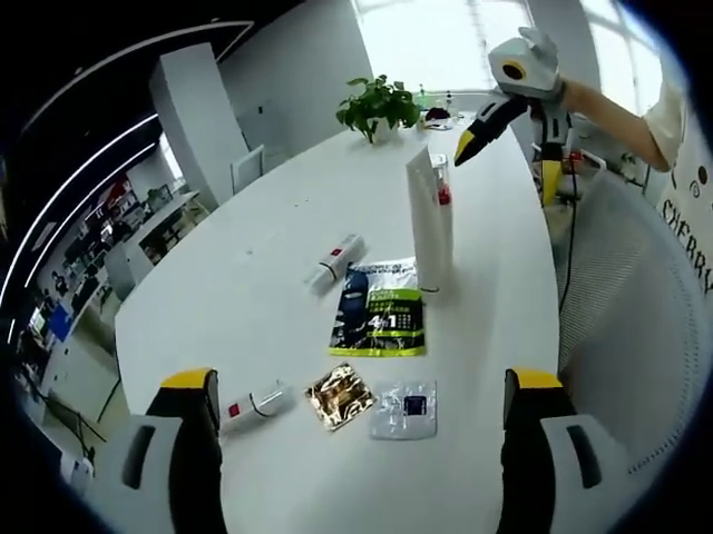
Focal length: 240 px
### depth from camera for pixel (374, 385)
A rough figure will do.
231 mm

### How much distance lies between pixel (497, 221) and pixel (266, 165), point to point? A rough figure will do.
3598 mm

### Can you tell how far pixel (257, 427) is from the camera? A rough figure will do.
211 mm

